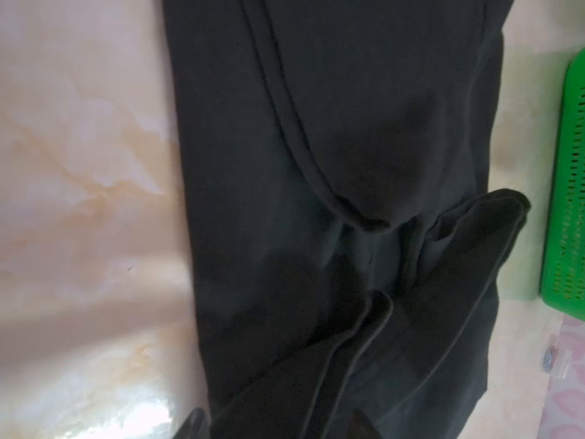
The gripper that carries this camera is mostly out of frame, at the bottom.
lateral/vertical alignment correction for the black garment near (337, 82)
2.7 cm right and 9.0 cm up should do it.
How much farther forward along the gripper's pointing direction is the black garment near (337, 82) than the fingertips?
About 8.1 cm along the axis.
